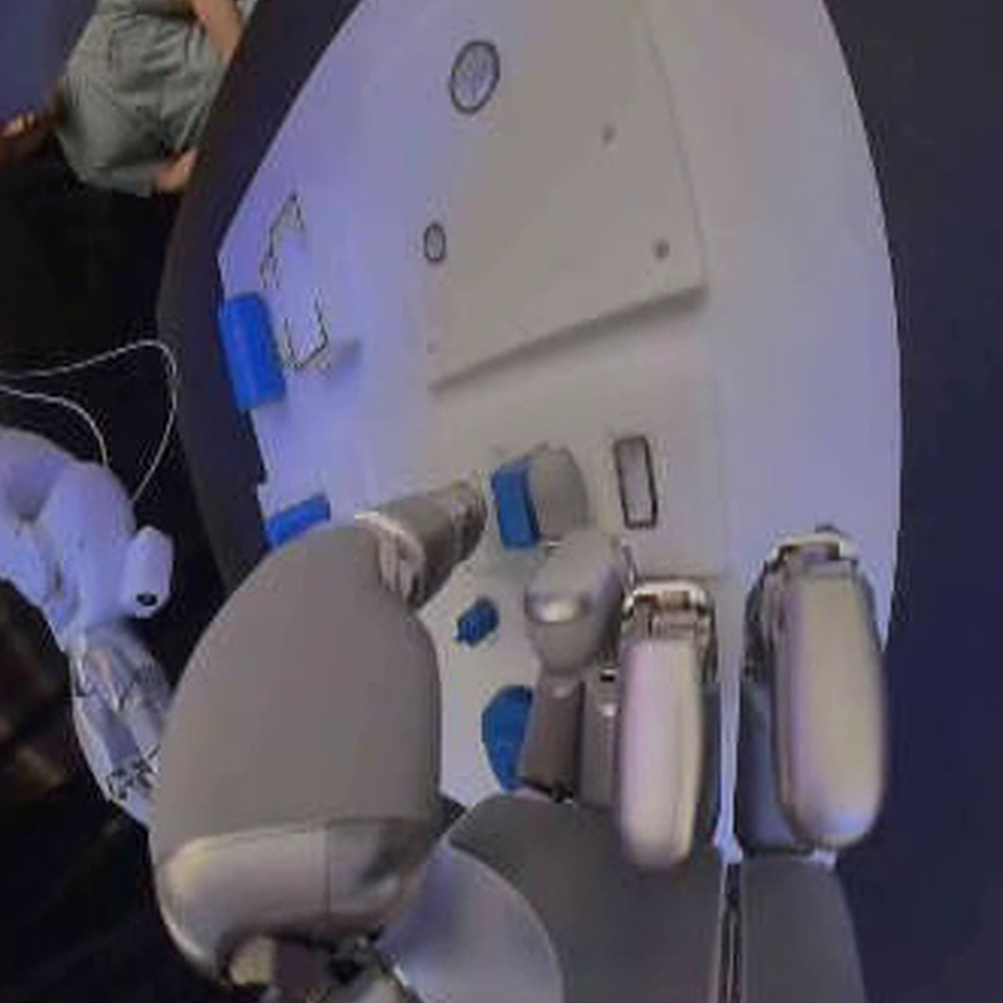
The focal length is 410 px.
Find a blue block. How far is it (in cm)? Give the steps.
Location: (256, 365)
Opposite edges: (240, 294), (262, 404)
Apparent size = √((262 − 240)² + (404 − 294)²) = 112 px
Actual size ≈ 6.1 cm
Distance = focal length × actual size ÷ apparent size = 410 × 6.1 ÷ 112 = 22.3 cm
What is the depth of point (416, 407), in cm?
17.1
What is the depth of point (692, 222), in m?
0.087
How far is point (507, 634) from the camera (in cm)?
18.7
